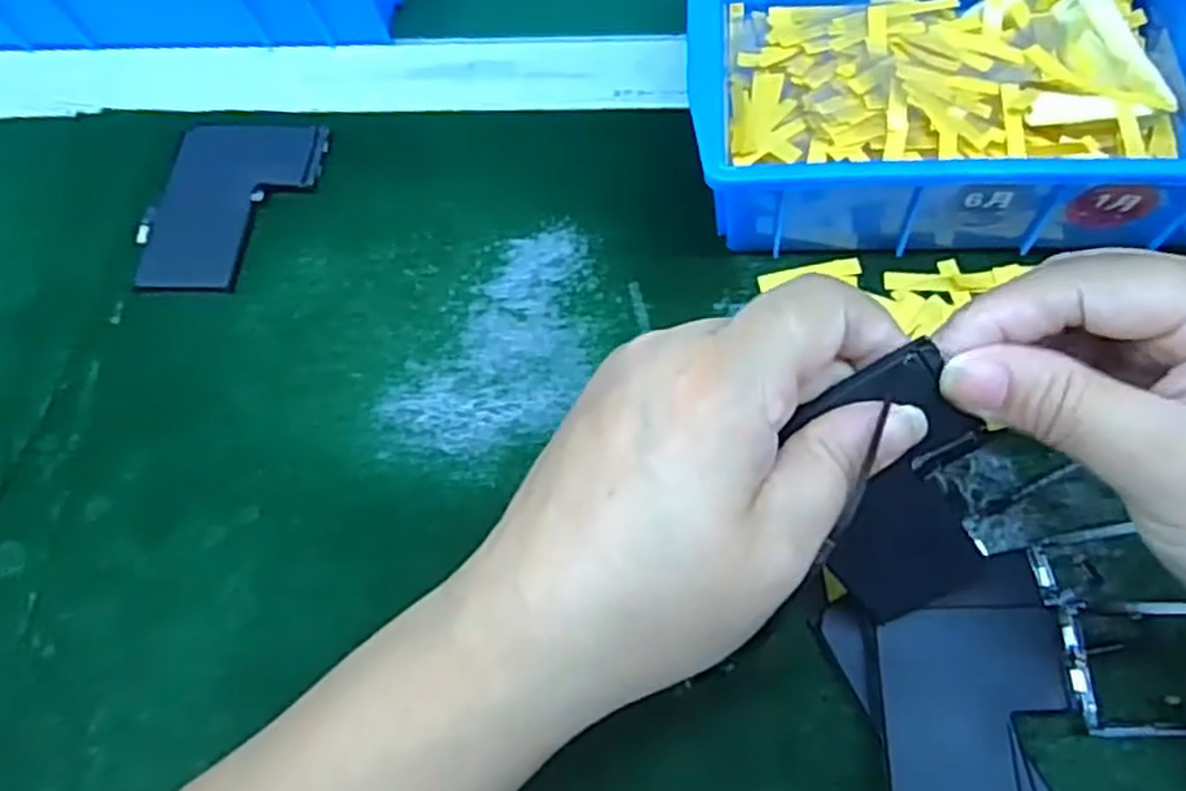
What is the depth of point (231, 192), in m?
0.34
